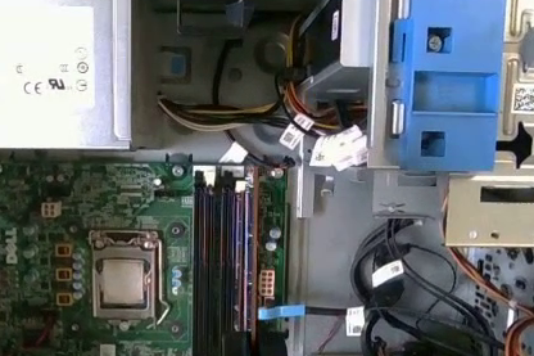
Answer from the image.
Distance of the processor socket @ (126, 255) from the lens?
Its depth is about 37.2 cm.
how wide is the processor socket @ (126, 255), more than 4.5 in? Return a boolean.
false
